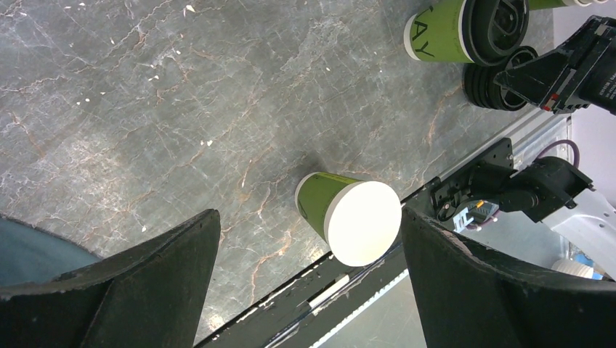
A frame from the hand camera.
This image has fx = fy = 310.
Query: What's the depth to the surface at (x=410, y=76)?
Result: about 17.1 in
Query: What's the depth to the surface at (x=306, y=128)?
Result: about 15.0 in
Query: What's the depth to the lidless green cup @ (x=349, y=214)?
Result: about 11.8 in
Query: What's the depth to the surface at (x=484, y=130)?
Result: about 21.2 in
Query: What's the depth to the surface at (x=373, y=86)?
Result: about 16.2 in
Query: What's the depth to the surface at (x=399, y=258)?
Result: about 19.8 in
